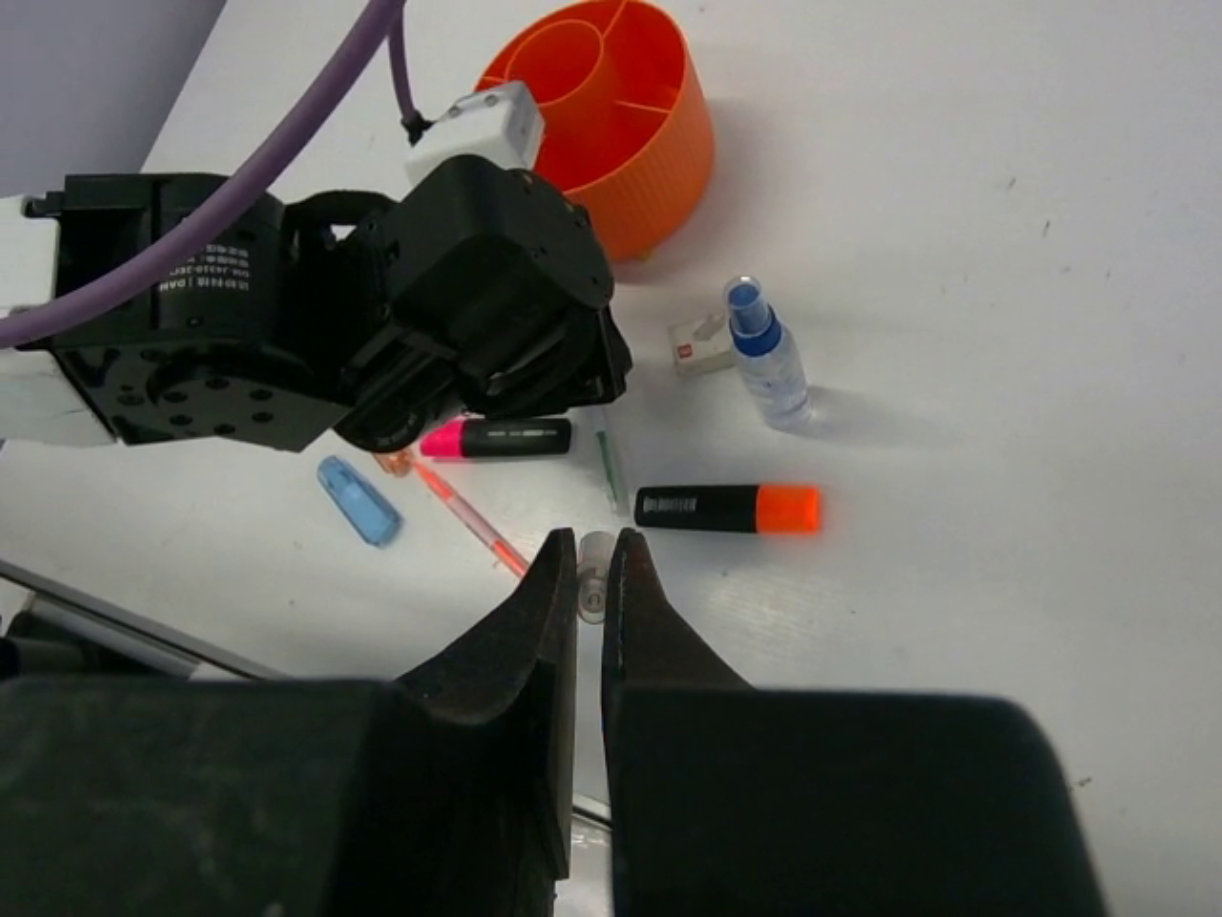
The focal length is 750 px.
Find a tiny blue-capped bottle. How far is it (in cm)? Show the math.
Location: (766, 352)
Opposite edges: (736, 362), (793, 341)
Apparent size = √((793 − 736)² + (362 − 341)²) = 61 px
Physical size ≈ 3.0 cm
Depth = focal length × physical size / apparent size = 750 × 3.0 / 61 = 36.9 cm
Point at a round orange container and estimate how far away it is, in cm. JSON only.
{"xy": [604, 65], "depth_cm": 42.1}
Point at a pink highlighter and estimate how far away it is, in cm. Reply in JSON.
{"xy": [464, 438], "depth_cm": 49.1}
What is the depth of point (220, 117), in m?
0.739
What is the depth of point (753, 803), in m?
0.030
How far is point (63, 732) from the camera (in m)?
0.033
